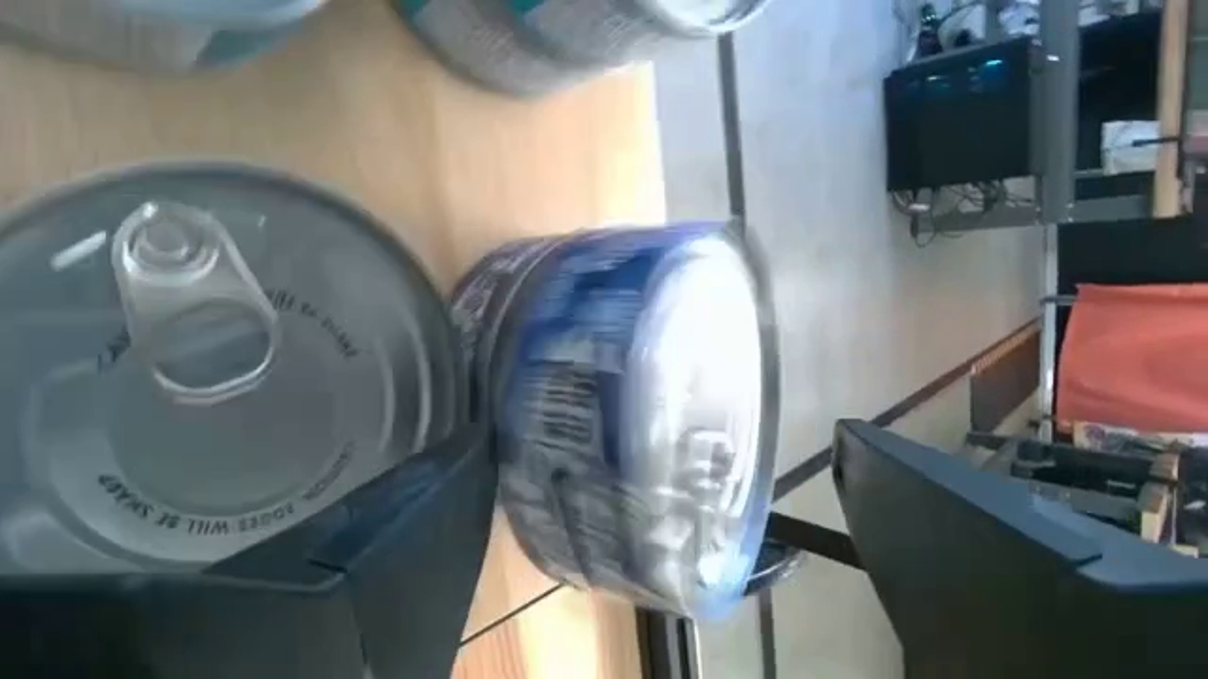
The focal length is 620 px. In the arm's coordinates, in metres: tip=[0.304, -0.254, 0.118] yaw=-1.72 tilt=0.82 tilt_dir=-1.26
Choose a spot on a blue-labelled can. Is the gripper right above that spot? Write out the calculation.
Blue-labelled can: at (623, 434)
Going straight down, the gripper lands at: (598, 431)
Gap right in the picture: about 0.003 m
Gap up in the picture: about -0.001 m
Picture right, in the arm's axes = (cos(yaw), sin(yaw)) = (cos(-1.72), sin(-1.72)) = (-0.149, -0.989)
Picture up, in the arm's axes = (-sin(yaw), cos(yaw)) = (0.989, -0.149)
Move = gap right * picture right + gap up * picture up = 0.003 * (-0.149, -0.989) + (-0.001) * (0.989, -0.149) = (-0.001, -0.003) m
Target = tip + move = (0.304, -0.254) + (-0.001, -0.003) = (0.303, -0.257) m
Distance to move = sqrt((-0.001)^2 + (-0.003)^2) = 0.003 m
Lined up (within 0.02 m)? 0.003 < 0.02, so yes
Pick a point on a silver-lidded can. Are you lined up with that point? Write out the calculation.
Silver-lidded can: at (189, 378)
Going straight down, the gripper lands at: (598, 431)
Gap right in the picture: about -0.064 m
Gap up in the picture: about 0.013 m
Picture right, in the arm's axes = (cos(yaw), sin(yaw)) = (cos(-1.72), sin(-1.72)) = (-0.149, -0.989)
Picture up, in the arm's axes = (-sin(yaw), cos(yaw)) = (0.989, -0.149)
Move = gap right * picture right + gap up * picture up = -0.064 * (-0.149, -0.989) + 0.013 * (0.989, -0.149) = (0.022, 0.061) m
Target = tip + move = (0.304, -0.254) + (0.022, 0.061) = (0.326, -0.193) m
Distance to move = sqrt(0.022^2 + 0.061^2) = 0.065 m
Lined up (within 0.02 m)? 0.065 >= 0.02, so no
